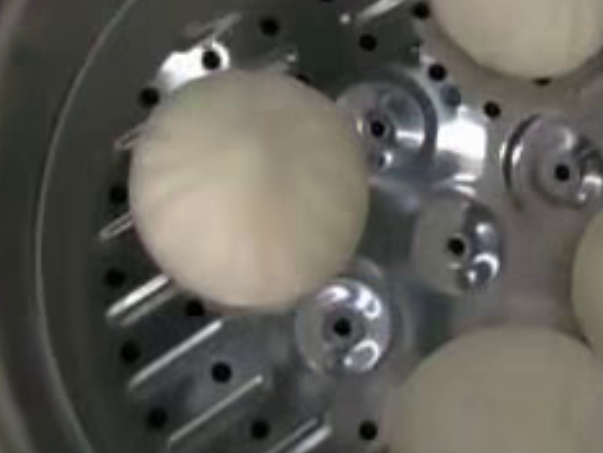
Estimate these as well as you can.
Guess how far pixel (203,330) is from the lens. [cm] 29.5
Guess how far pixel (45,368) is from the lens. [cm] 26.8
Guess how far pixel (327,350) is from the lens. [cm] 29.6
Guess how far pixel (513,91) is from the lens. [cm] 32.0
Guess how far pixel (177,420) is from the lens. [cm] 28.9
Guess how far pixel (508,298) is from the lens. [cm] 30.2
